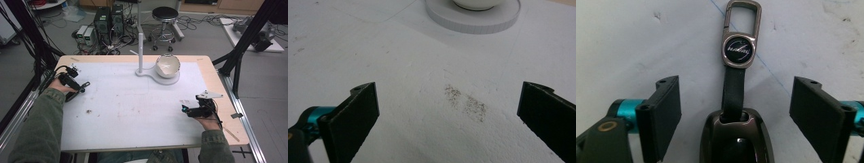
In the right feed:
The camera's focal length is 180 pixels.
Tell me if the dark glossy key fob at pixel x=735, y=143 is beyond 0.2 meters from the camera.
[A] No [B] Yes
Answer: A
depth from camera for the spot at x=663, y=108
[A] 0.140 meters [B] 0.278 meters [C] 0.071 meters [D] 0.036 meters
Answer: C
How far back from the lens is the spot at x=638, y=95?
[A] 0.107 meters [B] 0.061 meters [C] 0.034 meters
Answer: A
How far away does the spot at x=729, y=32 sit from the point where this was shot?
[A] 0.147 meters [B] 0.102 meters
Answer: B
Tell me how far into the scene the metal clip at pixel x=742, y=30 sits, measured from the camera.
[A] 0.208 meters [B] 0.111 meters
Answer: B
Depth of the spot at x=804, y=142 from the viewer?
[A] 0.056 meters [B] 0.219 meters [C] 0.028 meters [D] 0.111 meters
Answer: D
